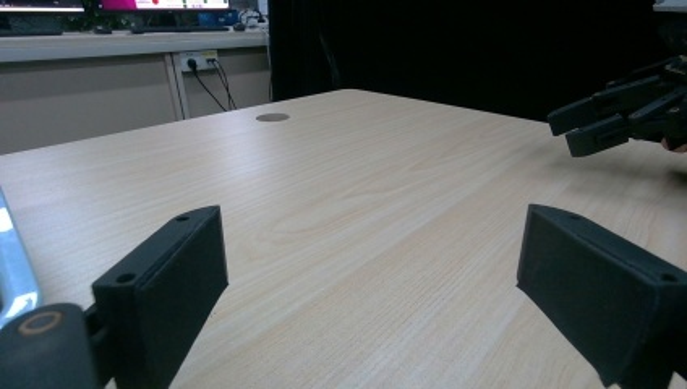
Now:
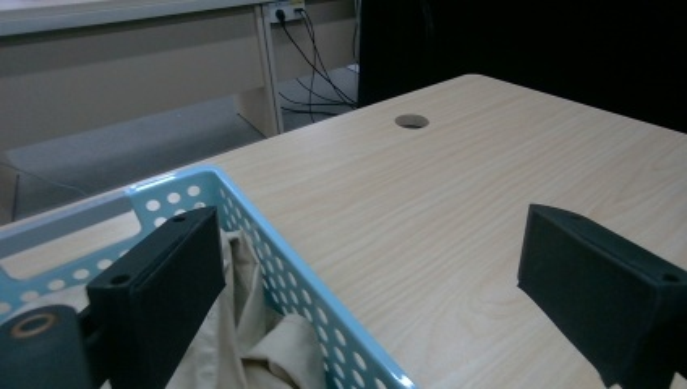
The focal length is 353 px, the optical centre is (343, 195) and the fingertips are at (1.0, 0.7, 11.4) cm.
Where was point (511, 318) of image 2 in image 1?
[298, 242]
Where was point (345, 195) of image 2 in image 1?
[172, 166]
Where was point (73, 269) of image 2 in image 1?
out of view
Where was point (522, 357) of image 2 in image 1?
[294, 271]
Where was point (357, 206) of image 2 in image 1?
[179, 173]
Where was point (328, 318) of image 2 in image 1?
out of view
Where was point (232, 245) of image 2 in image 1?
out of view
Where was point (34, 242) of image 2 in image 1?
out of view
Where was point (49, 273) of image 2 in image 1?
out of view
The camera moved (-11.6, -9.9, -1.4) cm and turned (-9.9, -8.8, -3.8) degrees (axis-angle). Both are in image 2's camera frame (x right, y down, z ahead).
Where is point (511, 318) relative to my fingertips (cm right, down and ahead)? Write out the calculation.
Same point in image 1: (298, 242)
Lens distortion: small
Without the rotation = (298, 242) rotated by (9.9, 8.8, 3.8) degrees = (352, 179)
Shift in x = 352 - 511 = -159 px
Pixels from centre = 352 - 343 = 9 px
Depth = (focal length * move right - pixels from centre * move ahead) / shift = (353 * (-11.6) - 9 * (-1.4)) / (-159) = (-4094.8 - (-12.6)) / (-159) = -4082.2 / (-159) = 25.7 cm
Right of the camera ≈ 12.4 cm
Down from the camera ≈ 9.1 cm
Offset = (right, down, depth) - fingertips = (12.4, 9.1, 25.7) - (1.0, 0.7, 11.4) = (11.4, 8.4, 14.3) cm
Would closing now pinch that exact spot? no
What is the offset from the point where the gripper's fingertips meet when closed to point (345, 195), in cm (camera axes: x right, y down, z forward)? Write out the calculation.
Same point in image 1: (172, 166)
Lens distortion: small
Without the rotation = (172, 166) rotated by (9.9, 8.8, 3.8) degrees = (235, 97)
Shift in x = 235 - 345 = -110 px
Pixels from centre = 235 - 343 = -108 px
Depth = (focal length * move right - pixels from centre * move ahead) / shift = (353 * (-11.6) - (-108) * (-1.4)) / (-110) = (-4094.8 - 151.2) / (-110) = -4246 / (-110) = 38.6 cm
Right of the camera = (x - centre x) * depth / focal length = (345 - 343) * 38.6 / 353 = 0.2 cm
Down from the camera = (y - centre y) * depth / focal length = (195 - 195) * 38.6 / 353 = 0.0 cm
Offset = (right, down, depth) - fingertips = (0.2, 0.0, 38.6) - (1.0, 0.7, 11.4) = (-0.8, -0.7, 27.2) cm
Would closing now pinch that exact spot? no
